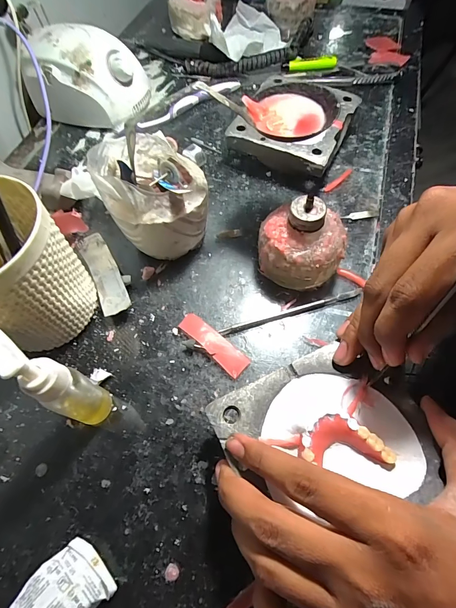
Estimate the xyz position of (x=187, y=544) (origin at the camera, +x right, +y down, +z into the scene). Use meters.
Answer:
(-0.027, 0.160, 0.213)

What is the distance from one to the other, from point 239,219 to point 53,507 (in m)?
0.296

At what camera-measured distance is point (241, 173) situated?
37.6cm

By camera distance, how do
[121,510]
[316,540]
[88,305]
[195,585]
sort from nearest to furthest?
1. [316,540]
2. [195,585]
3. [121,510]
4. [88,305]

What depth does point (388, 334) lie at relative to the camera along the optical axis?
0.179 meters

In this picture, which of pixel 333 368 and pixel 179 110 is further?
pixel 179 110

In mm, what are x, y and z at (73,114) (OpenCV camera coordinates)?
(-200, -245, 415)

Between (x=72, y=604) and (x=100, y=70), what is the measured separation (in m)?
0.495

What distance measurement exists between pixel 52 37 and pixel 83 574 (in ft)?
1.750

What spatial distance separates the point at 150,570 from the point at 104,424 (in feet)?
0.330

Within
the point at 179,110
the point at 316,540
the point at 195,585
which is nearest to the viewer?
the point at 316,540

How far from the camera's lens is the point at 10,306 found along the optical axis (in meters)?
0.210

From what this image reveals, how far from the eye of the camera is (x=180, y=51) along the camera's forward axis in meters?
0.481

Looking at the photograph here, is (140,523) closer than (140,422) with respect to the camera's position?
Yes

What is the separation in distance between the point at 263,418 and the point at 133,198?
0.618 feet

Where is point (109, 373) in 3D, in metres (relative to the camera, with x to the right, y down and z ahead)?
(-0.099, 0.058, 0.268)

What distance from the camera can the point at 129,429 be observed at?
24.9 centimetres

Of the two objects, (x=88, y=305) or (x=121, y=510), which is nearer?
(x=121, y=510)

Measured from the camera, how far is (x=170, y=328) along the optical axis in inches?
11.29

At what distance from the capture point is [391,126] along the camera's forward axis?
0.410m

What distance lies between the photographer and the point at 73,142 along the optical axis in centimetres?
41.6

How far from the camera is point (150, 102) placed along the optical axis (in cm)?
44.8

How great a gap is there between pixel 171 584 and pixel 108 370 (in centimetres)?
15.3
